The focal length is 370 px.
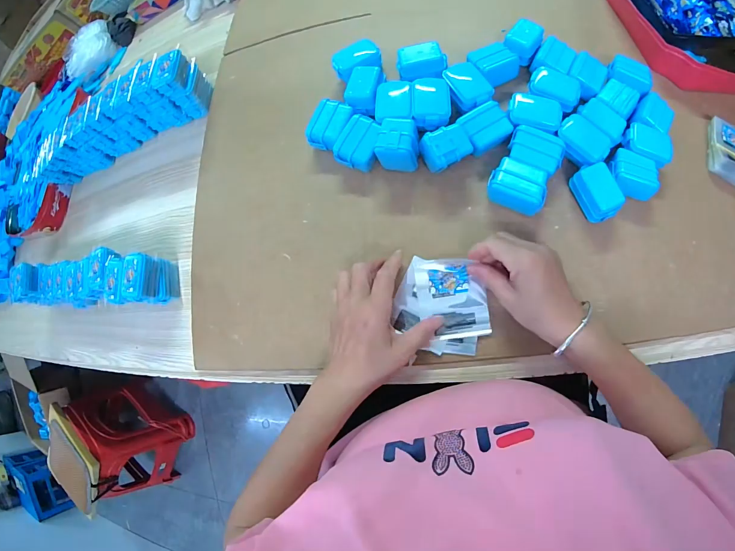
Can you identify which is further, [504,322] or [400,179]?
[400,179]

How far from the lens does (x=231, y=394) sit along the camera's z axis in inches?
49.16

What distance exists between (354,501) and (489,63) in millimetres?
467

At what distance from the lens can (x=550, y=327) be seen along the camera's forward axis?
1.005ft

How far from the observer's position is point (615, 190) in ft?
1.033

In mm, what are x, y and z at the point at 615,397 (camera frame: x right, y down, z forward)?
(237, 118, 285)

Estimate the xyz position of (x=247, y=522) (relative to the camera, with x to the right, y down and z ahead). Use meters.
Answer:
(-0.136, 0.250, 0.308)

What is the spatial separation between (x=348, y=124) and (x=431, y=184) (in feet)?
0.388

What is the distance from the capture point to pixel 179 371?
0.475 metres

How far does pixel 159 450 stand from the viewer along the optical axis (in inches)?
43.55

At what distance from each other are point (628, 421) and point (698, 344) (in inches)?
6.40

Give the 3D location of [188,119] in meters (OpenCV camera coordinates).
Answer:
(-0.301, -0.255, 0.519)

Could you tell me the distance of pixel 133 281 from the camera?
0.406 metres

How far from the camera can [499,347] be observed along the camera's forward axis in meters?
0.371

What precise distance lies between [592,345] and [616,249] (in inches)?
5.38

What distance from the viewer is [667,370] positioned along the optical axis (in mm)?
896

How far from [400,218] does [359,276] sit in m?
0.090

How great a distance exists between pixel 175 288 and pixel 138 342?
125mm

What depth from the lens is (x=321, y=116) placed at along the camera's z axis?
0.415m
